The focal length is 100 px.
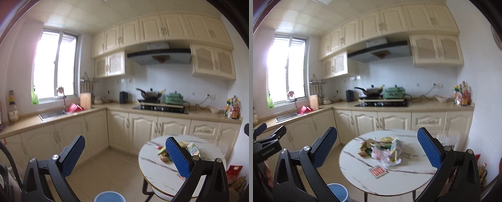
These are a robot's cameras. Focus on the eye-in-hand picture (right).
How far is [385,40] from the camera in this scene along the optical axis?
1.173 m

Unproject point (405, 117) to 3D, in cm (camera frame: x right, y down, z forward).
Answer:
(34.5, 20.7, 108.5)

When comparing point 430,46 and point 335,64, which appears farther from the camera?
point 335,64

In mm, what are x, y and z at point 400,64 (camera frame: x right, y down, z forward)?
(421, -624, 1558)

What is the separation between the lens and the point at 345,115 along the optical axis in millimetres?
1451

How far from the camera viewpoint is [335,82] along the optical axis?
2.177m

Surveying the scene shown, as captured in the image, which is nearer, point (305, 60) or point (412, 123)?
point (412, 123)

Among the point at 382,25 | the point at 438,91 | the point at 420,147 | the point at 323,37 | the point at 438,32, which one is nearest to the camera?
the point at 420,147

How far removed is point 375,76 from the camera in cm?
177.1

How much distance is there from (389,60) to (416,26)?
812 millimetres

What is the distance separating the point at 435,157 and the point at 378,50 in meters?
1.328

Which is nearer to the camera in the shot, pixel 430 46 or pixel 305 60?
pixel 430 46

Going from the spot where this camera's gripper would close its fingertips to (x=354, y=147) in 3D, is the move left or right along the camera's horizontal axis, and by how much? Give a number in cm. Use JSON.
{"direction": "left", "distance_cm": 14.7}

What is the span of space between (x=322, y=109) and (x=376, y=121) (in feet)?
2.841

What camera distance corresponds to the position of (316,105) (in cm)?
139.1

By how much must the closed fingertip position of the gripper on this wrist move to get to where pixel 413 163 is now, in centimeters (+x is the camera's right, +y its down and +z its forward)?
(17.7, 27.3, 24.2)

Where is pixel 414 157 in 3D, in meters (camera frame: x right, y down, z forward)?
(0.200, 0.303, 0.410)

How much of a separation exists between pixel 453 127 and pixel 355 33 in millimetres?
2009

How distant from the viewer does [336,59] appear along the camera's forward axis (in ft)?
5.529

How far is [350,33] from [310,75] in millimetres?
1181

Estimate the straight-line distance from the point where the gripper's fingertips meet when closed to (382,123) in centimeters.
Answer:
112.2

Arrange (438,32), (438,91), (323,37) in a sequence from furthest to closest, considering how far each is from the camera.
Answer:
(323,37), (438,91), (438,32)

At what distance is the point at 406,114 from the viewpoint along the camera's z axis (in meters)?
1.074

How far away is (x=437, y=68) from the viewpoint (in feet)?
4.343

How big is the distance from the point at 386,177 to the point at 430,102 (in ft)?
4.031

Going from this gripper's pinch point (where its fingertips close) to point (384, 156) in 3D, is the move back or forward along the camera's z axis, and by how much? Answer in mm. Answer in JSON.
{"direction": "forward", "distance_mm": 298}

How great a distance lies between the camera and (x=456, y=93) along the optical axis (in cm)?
93.1
